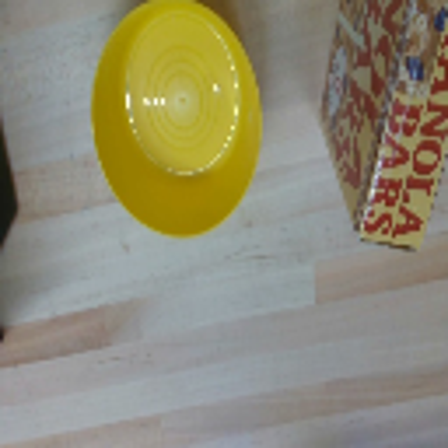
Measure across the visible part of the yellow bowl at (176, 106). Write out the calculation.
Physical size ≈ 12.7 cm
Opposite edges: (92, 119), (260, 119)
Apparent size = 260 - 92 = 168 px
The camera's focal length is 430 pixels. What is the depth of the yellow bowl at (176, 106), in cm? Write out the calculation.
Depth = focal length * physical size / apparent size = 430 * 12.7 / 168 = 32.5 cm
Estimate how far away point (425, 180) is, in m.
0.23
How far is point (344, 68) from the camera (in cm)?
30.2
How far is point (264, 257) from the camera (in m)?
0.39
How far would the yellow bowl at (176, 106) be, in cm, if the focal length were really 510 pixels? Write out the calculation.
Depth = focal length * physical size / apparent size = 510 * 12.7 / 168 = 38.6 cm
